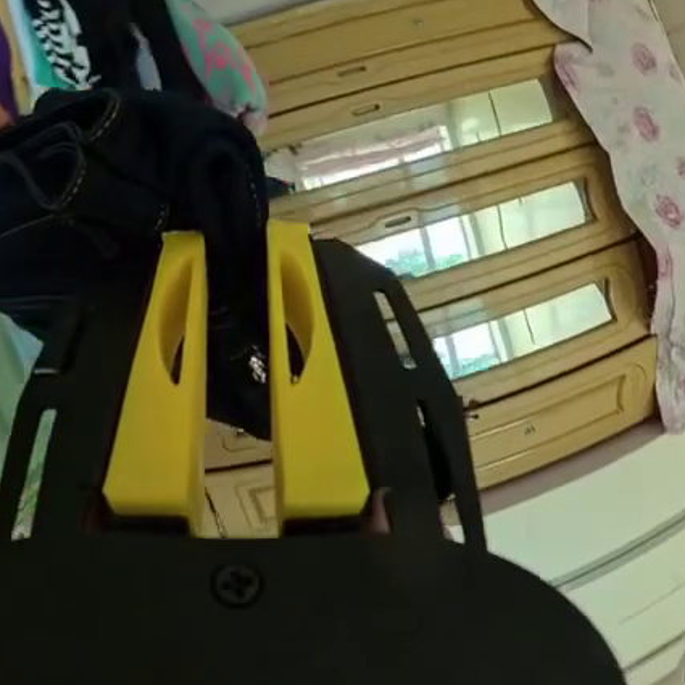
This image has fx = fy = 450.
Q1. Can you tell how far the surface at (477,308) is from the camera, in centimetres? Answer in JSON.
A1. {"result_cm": 157}

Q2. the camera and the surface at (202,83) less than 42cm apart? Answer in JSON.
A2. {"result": false}

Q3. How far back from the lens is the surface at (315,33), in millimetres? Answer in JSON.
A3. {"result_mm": 1273}

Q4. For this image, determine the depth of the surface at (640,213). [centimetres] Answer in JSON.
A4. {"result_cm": 140}

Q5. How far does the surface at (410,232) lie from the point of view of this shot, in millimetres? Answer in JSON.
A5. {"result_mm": 1483}

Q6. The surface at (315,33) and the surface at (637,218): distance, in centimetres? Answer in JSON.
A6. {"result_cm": 129}

